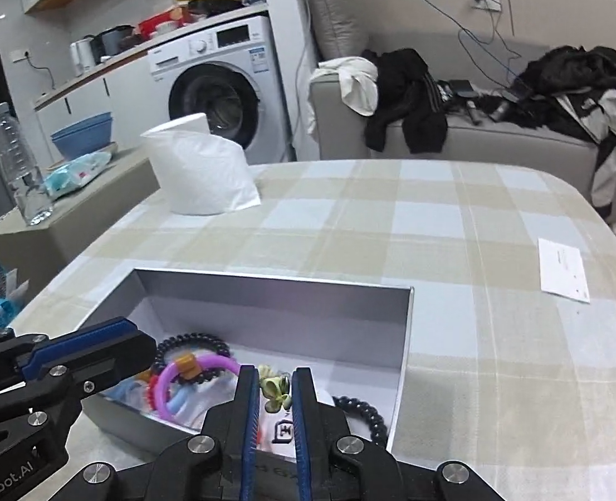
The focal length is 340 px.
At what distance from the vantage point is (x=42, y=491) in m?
0.13

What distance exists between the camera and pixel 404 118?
44.32 inches

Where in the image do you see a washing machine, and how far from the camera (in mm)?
(221,91), 1373 mm

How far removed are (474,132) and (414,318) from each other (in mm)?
1040

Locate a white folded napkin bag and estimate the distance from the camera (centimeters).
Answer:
(199, 169), 42.0 centimeters

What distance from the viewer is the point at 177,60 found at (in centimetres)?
130.6

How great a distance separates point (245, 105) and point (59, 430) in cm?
144.3

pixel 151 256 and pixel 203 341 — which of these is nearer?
pixel 203 341

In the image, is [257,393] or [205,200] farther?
[205,200]

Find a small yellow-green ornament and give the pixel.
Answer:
(274,387)

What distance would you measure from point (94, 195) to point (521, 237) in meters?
0.60

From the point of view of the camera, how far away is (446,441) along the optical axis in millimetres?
151

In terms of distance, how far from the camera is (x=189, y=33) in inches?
50.38

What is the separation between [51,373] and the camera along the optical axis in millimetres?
92

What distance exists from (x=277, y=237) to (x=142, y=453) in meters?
0.24

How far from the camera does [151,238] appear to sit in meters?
0.40

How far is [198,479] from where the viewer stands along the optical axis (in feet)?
0.20

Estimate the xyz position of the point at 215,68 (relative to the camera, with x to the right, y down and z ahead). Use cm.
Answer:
(-37.1, -78.5, 127.7)

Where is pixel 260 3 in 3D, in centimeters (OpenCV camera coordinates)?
(-17.3, -108.1, 119.6)

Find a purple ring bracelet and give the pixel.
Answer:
(188, 372)

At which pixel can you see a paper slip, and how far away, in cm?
(563, 269), 25.0 cm

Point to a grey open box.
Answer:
(399, 347)

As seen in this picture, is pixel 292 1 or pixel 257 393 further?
pixel 292 1
